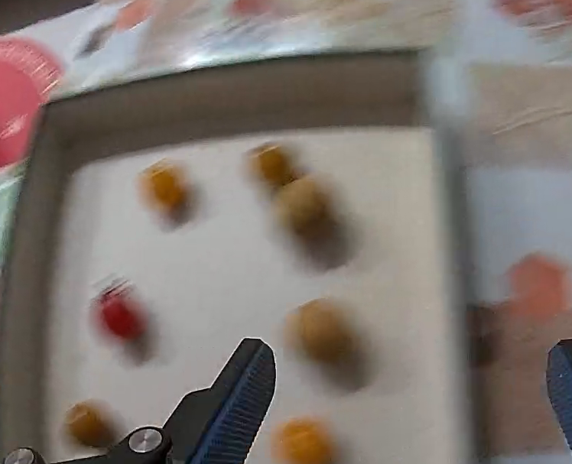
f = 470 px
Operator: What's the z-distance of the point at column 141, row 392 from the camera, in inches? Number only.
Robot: 7.9
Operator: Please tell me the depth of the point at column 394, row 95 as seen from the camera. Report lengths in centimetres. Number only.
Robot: 21.3
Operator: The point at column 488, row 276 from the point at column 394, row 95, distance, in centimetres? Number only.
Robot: 9.5
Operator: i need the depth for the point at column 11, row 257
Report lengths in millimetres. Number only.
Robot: 211
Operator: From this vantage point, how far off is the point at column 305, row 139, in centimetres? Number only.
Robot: 22.2
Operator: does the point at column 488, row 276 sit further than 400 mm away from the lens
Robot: Nope
